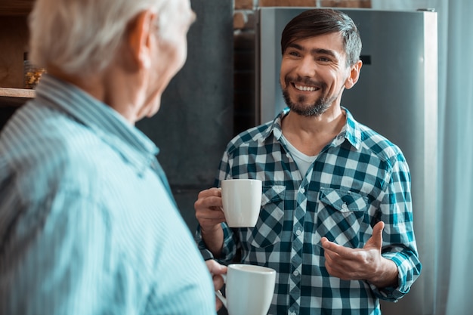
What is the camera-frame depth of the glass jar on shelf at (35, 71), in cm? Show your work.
Edge pixels: (26, 51), (27, 88)
Physical size parallel to the image plane ≈ 9.3 cm
Size in pixels = √((27 - 26)² + (88 - 51)²) = 37 px
Focal length ≈ 620 px
Depth = focal length · physical size / size in pixels = 620 · 9.3 / 37 = 155.8 cm
